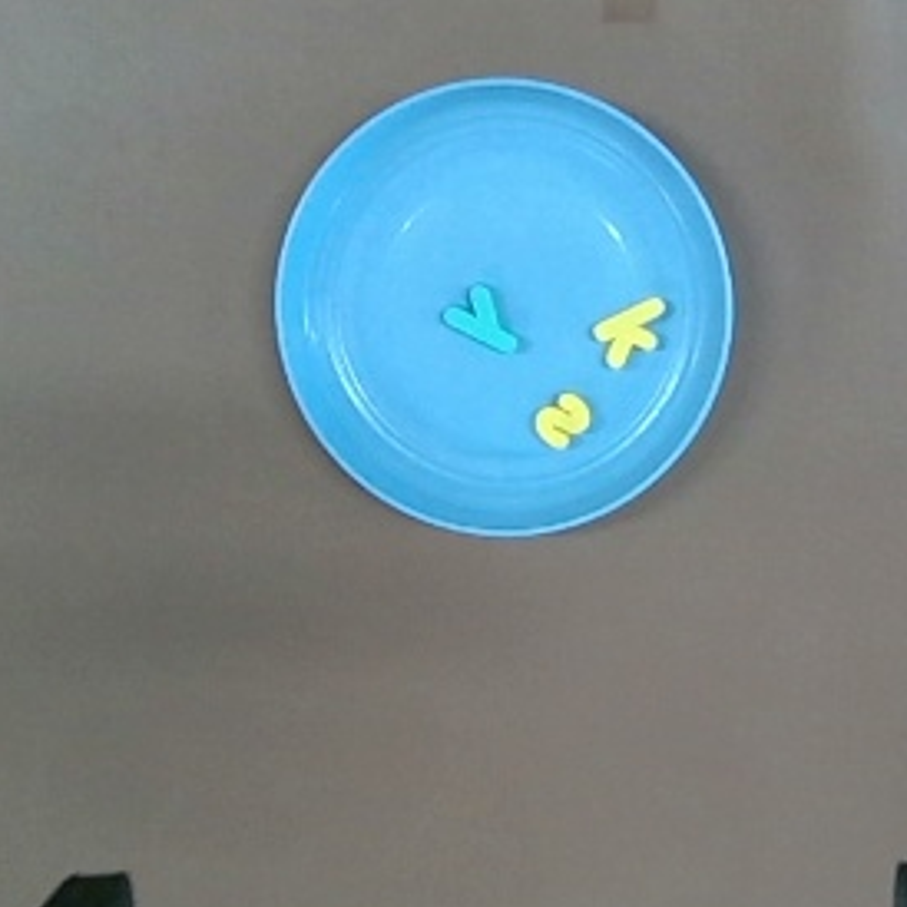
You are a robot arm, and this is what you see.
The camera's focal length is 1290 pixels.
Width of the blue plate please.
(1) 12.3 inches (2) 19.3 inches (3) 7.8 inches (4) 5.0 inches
3
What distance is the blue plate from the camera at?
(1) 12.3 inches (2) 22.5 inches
2
